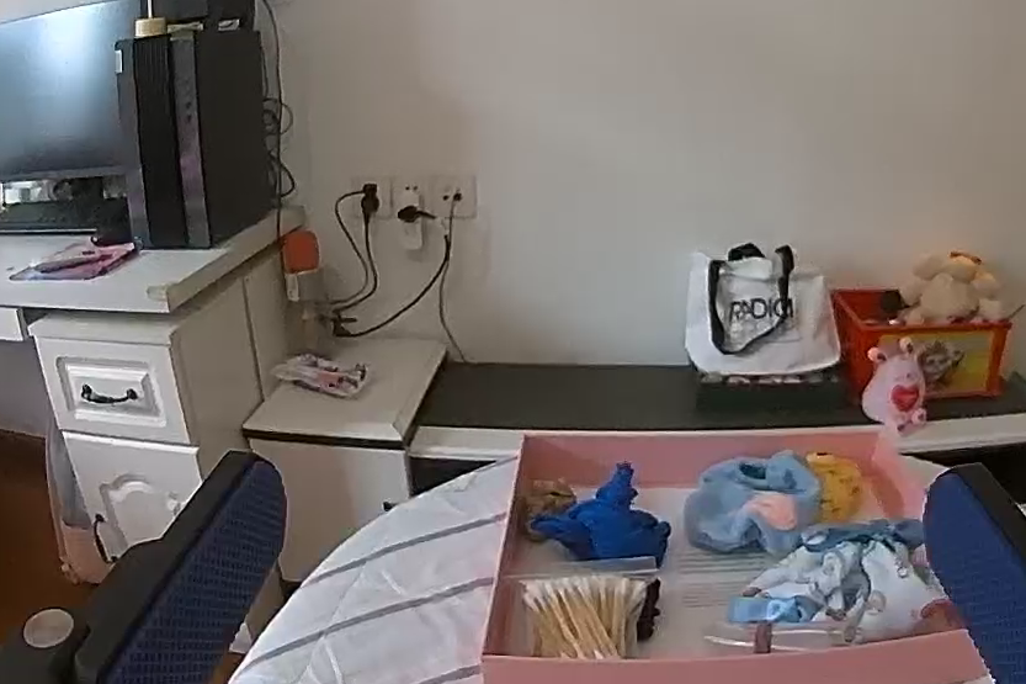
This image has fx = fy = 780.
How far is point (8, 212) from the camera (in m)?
1.473
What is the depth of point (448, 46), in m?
1.465
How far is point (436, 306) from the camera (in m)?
1.606
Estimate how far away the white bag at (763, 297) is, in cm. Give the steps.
Actual span: about 23.6 cm
Edges: (763, 253), (763, 375)
Span in the image = 375 - 253 = 122 px
Distance = focal length * actual span / span in the image = 780 * 23.6 / 122 = 150.9 cm
